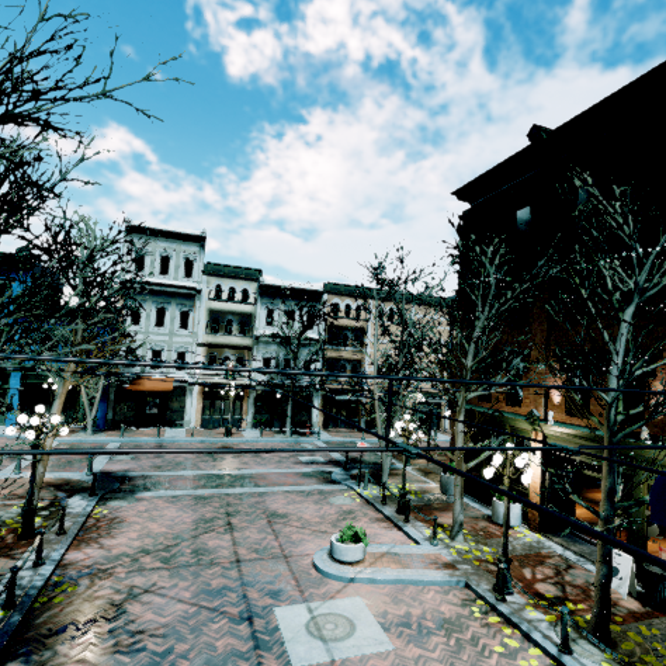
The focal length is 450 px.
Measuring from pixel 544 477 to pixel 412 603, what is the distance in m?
7.22

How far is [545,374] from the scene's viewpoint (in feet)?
49.5

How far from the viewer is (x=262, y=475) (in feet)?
70.7

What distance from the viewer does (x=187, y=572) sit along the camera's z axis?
38.4 ft

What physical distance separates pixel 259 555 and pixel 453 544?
5.92 meters

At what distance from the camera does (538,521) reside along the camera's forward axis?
584 inches

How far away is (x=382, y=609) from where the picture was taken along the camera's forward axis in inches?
401

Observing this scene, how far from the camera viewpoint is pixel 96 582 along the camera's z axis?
11095 millimetres

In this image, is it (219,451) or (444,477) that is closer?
(219,451)

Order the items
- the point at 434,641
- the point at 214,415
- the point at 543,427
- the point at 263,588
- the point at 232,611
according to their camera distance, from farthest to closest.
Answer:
the point at 214,415, the point at 543,427, the point at 263,588, the point at 232,611, the point at 434,641

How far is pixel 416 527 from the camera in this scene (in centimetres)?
1510

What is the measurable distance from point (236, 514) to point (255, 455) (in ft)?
32.2

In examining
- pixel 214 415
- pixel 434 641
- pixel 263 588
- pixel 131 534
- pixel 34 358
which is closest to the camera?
pixel 34 358

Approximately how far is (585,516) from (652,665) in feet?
31.4

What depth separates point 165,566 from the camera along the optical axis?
39.3 feet

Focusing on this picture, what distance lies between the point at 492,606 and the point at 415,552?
3.06 m

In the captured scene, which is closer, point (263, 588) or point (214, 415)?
point (263, 588)

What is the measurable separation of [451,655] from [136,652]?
19.6 ft

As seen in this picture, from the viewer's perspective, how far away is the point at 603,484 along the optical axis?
894 centimetres

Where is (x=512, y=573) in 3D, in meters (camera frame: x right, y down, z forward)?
(4.95, 6.67, 11.89)

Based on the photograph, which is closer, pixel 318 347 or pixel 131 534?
pixel 131 534

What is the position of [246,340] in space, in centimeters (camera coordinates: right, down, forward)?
(-651, 70, 3507)

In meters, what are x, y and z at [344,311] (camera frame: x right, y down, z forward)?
(1.09, -1.70, 37.52)
